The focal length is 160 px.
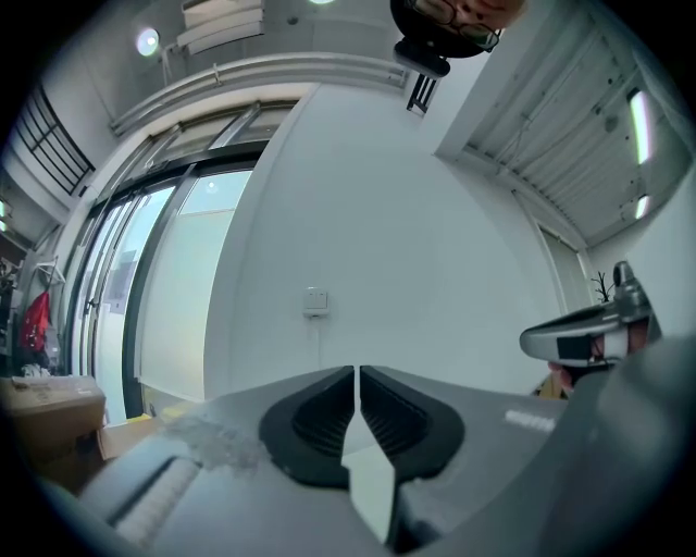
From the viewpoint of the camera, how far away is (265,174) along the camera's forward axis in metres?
0.674

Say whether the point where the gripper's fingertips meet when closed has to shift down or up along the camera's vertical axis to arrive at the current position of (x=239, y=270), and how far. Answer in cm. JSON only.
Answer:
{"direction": "up", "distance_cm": 9.3}

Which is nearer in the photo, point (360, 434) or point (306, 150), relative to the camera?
point (360, 434)

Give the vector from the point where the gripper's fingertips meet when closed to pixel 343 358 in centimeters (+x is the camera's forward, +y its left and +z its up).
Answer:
(38.1, 3.6, -19.0)

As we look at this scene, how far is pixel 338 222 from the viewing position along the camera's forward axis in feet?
2.135

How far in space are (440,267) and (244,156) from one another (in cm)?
169.4

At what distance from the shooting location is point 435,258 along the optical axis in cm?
66.6

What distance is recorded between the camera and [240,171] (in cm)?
110.6

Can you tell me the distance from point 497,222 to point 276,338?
1411 mm

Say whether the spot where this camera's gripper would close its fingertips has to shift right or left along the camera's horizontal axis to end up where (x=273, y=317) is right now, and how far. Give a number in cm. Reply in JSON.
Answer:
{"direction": "left", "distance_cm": 26.3}

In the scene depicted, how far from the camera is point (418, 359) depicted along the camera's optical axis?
1.705ft

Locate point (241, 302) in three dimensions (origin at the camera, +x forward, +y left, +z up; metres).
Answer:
(0.494, 0.372, -0.072)

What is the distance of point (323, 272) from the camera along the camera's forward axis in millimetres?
574

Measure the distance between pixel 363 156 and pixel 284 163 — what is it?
45.7cm

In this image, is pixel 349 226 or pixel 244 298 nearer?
pixel 244 298

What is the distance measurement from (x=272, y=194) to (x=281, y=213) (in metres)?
0.135

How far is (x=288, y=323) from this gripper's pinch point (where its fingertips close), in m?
0.452

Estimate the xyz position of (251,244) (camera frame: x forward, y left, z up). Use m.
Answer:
(0.563, 0.382, 0.143)

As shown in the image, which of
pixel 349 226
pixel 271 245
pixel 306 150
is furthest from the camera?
pixel 306 150

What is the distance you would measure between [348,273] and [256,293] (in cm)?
32.9

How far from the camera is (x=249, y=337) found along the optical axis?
18.27 inches

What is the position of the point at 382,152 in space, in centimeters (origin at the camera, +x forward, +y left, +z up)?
(87.7, -19.0, 81.6)

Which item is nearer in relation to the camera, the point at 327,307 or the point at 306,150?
the point at 327,307

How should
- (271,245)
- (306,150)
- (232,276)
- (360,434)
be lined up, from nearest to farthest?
(360,434) → (232,276) → (271,245) → (306,150)

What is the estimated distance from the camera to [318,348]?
0.490 m

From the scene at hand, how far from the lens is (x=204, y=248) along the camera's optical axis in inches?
33.07

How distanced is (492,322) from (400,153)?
3.691 ft
